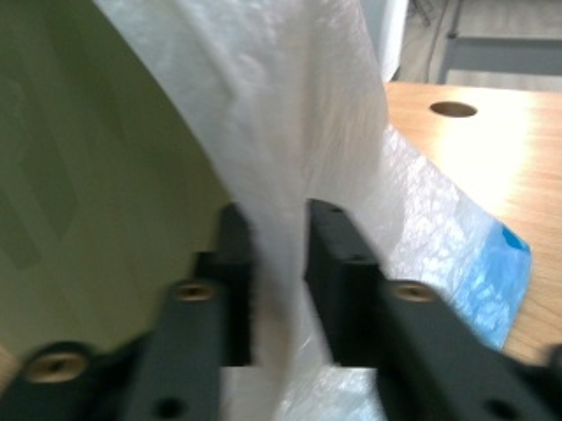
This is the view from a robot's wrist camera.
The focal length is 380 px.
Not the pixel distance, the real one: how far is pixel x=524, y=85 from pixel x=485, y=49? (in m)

about 0.831 m

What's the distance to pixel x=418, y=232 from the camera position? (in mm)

about 254 mm

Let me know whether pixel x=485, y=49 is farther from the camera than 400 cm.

no

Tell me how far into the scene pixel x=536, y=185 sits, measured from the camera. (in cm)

about 31.9 cm

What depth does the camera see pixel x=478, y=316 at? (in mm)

about 210 mm

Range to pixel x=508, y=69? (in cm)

about 168.2 cm

